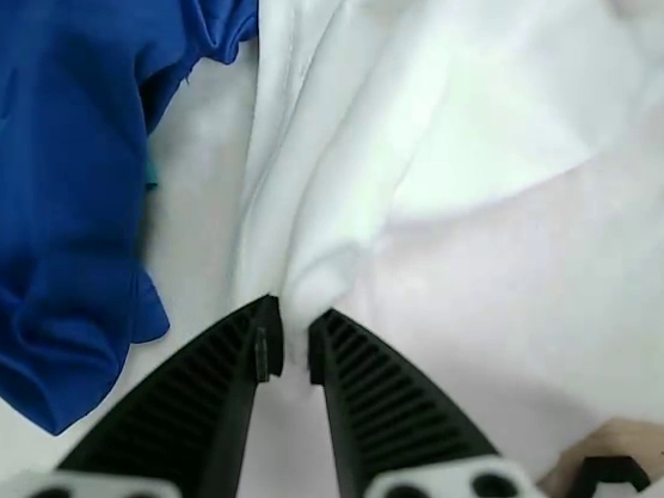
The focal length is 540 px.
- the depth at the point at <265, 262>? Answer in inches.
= 6.5
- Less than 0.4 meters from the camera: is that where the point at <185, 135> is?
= yep
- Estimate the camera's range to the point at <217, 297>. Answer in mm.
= 206
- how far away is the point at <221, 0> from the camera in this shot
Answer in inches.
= 6.2
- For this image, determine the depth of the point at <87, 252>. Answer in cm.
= 17.1
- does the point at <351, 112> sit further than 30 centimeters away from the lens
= nope
